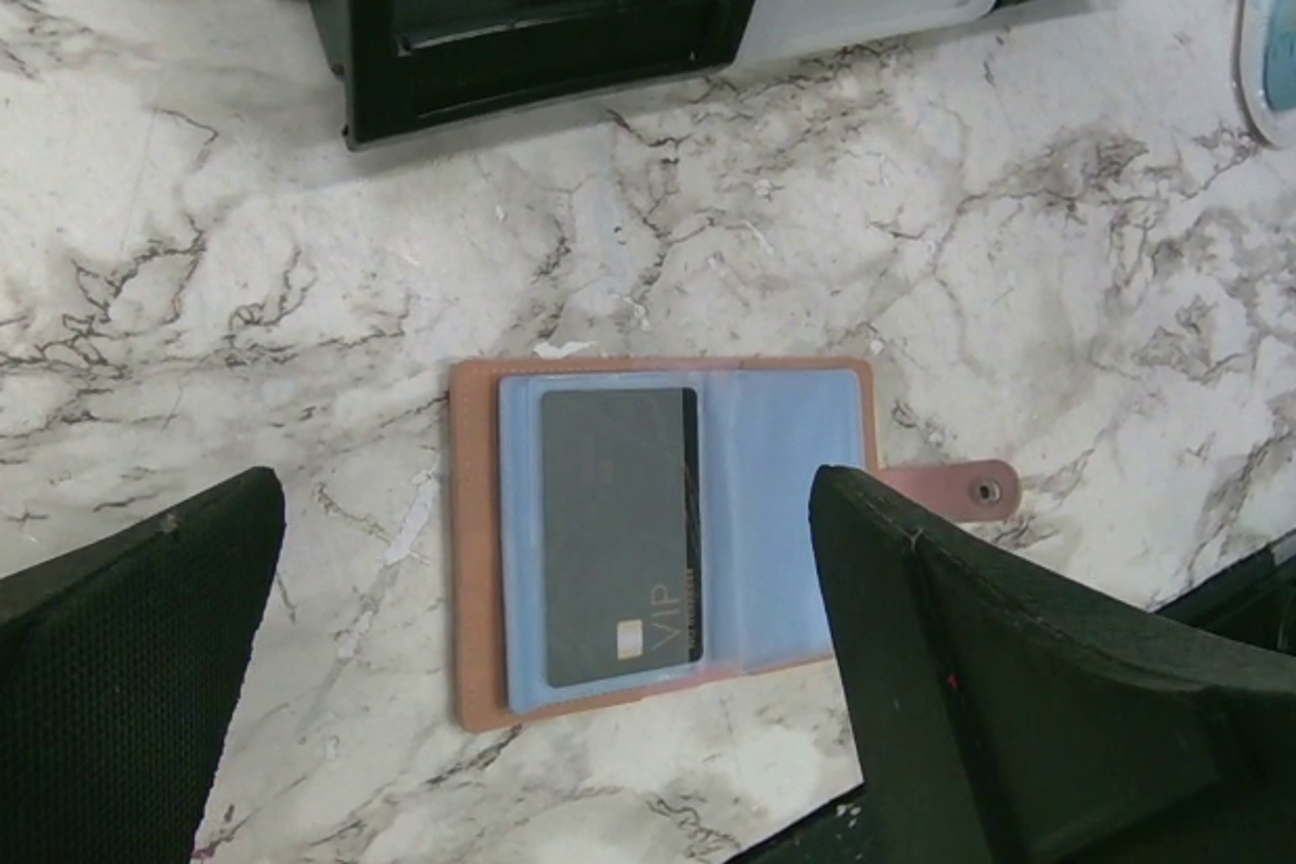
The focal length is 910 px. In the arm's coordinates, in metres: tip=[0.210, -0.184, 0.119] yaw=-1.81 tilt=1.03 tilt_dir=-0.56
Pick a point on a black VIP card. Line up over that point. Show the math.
Black VIP card: at (616, 434)
Where the gripper would land: (374, 469)
Error right in the picture ≈ 0.070 m
Error up in the picture ≈ 0.010 m
Picture right, in the arm's axes = (cos(yaw), sin(yaw)) = (cos(-1.81), sin(-1.81)) = (-0.237, -0.972)
Picture up, in the arm's axes = (-sin(yaw), cos(yaw)) = (0.972, -0.237)
Move = error right × picture right + error up × picture up = 0.070 × (-0.237, -0.972) + 0.010 × (0.972, -0.237) = (-0.007, -0.070) m
New position = tip + move = (0.210, -0.184) + (-0.007, -0.070) = (0.203, -0.254) m
Length of the move = √((-0.007)² + (-0.070)²) = 0.070 m
Already lined up (within 0.02 m)? 0.070 ≥ 0.02, so no
